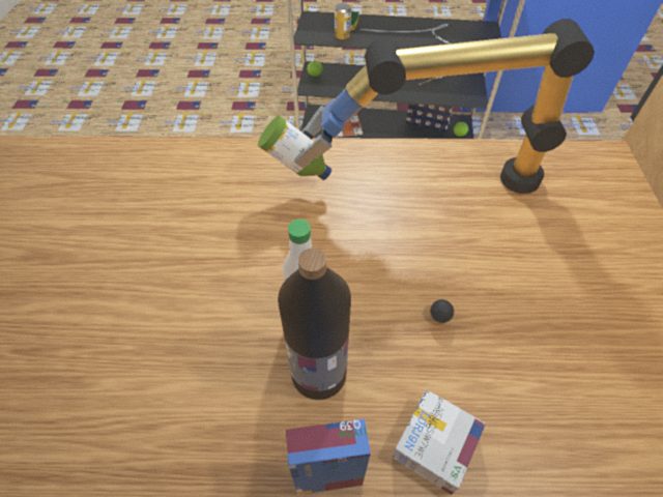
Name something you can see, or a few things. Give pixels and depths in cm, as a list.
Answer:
- box [439, 442]: 64.1 cm
- bottle [290, 147]: 86.8 cm
- ball [441, 311]: 77.4 cm

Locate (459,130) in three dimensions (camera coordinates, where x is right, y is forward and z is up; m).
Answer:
(0.619, 2.287, 0.569)

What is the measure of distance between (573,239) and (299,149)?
0.55 meters

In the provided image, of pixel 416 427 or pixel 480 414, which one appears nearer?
pixel 416 427

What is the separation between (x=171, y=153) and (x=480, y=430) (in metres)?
0.83

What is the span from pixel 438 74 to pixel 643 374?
58.2 centimetres

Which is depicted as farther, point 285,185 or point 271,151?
point 285,185

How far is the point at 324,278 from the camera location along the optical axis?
0.51 meters

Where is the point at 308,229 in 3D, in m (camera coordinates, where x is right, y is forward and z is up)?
(-0.031, 0.628, 0.025)

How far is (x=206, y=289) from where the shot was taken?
2.768 ft

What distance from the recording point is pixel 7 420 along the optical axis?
2.318 feet

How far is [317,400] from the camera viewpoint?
2.376 ft

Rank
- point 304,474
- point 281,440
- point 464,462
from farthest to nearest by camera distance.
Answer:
point 281,440 → point 464,462 → point 304,474

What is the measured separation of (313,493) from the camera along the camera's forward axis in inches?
25.49

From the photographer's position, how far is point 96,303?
827mm

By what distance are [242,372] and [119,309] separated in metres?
0.25

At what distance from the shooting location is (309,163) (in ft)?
2.86

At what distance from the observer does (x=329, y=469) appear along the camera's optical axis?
546 millimetres
